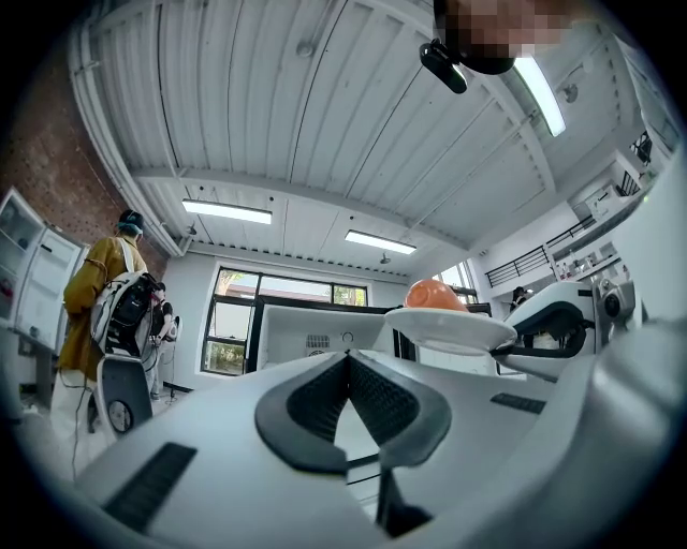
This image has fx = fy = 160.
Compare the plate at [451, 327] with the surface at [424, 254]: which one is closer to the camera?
The plate at [451, 327] is nearer.

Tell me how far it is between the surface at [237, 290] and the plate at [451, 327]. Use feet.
About 12.5 feet, straight-line.

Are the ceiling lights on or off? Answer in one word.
On

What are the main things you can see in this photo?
I can see dark gripper jaws, a white plate with an orange cup on it, people wearing backpack-like gear, windows, a brick wall, shelves and a ceiling with lights.

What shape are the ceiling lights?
The ceiling lights are long, narrow rectangles.

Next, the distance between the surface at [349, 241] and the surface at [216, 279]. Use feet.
Roughly 9.4 feet in a straight line.

